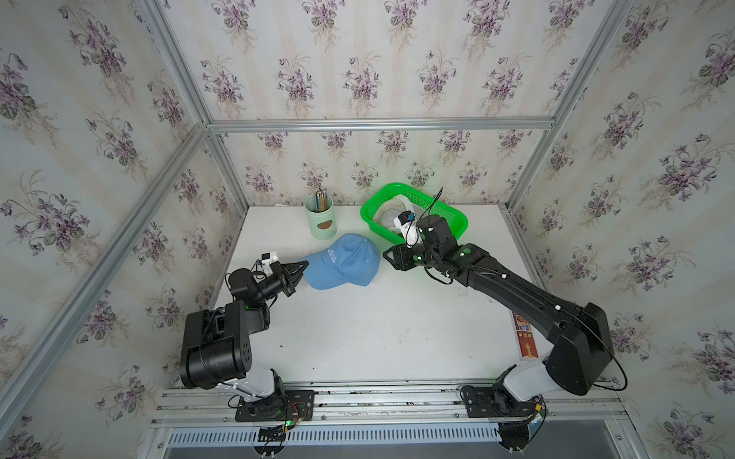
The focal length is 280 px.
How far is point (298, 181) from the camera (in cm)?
117.1
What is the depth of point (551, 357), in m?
0.456
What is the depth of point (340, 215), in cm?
123.6
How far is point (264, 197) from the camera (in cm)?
123.5
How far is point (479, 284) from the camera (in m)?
0.551
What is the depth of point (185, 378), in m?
0.432
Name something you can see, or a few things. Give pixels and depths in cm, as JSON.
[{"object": "bundle of coloured pencils", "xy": [320, 195], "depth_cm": 102.5}, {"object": "mint green pencil cup", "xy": [324, 225], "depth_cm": 103.4}]
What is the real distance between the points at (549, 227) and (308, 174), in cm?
95.9
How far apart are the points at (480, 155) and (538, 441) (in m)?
0.916
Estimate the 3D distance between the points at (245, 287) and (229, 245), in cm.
54.4
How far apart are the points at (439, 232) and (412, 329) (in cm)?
41.0
